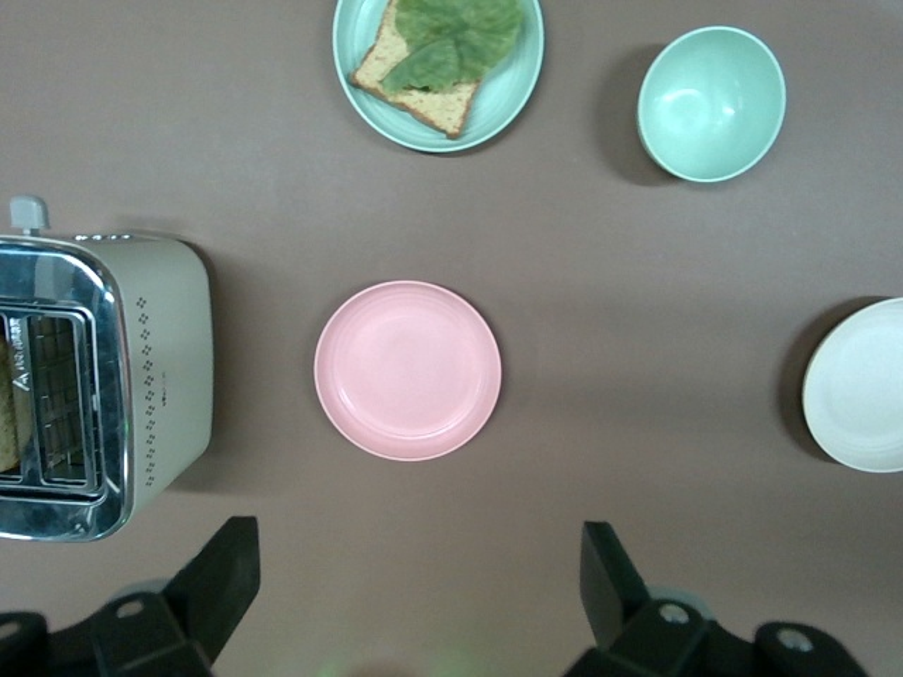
What lateral offset separates the toaster at column 105, row 313 from the gripper's fingertips? A rough figure will do. Write numbers in words.
Left: ten inches
Are the gripper and the pink plate at column 409, row 363 aligned to within 0.98 inches? Return a boolean.
False
Moving forward 10 inches along where it's aimed, does the hand stay short of the pink plate at column 409, row 363? Return a boolean.
True
Quick check: fingertips to the toaster at column 105, row 313, along the approach axis, how far? A rough figure will do. Write numbers in words.
Ten inches
